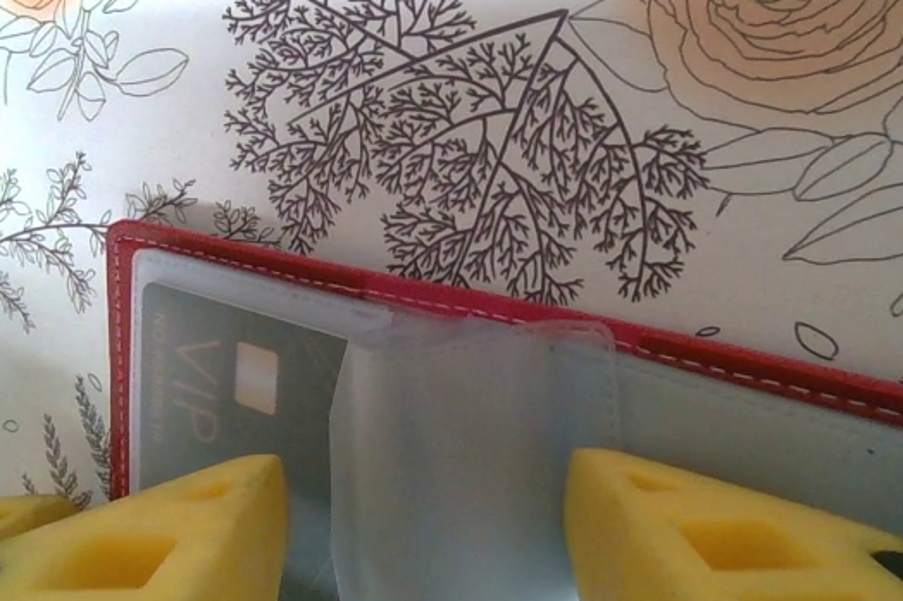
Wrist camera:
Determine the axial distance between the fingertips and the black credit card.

0.022 metres

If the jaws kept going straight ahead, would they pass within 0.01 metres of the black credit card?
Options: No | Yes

No

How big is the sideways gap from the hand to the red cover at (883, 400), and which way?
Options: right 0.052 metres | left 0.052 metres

right 0.052 metres

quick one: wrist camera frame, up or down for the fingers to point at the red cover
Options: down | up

up

